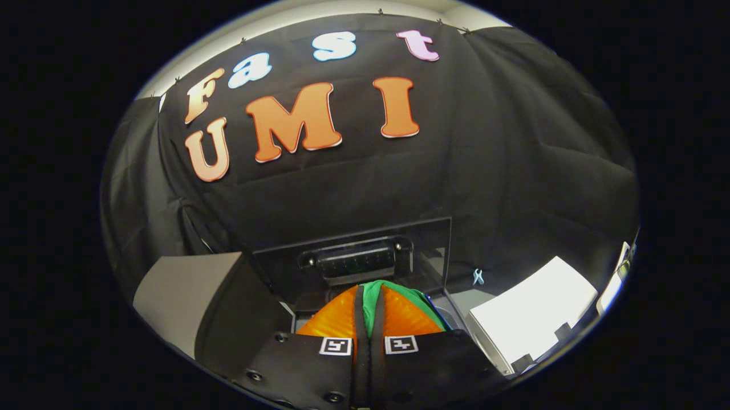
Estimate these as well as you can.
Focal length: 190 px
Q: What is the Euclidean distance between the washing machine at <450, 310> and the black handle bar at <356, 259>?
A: 25.1 cm.
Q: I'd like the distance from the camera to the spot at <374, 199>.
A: 77.6 cm.
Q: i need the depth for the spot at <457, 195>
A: 79.6 cm.
